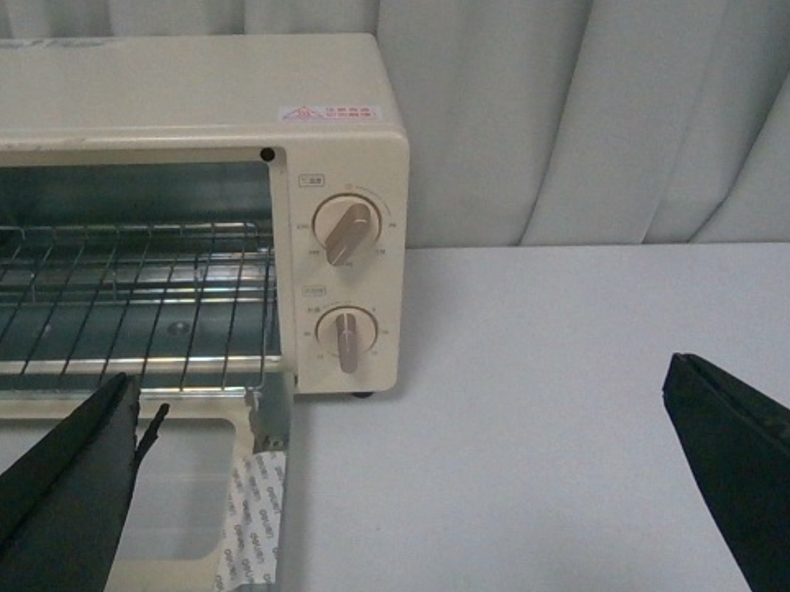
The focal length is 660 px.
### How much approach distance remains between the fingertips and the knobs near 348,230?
216 mm

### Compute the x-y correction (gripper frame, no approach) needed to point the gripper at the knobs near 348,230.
4 mm right; 98 mm down

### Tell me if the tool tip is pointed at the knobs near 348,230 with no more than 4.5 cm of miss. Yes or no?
no

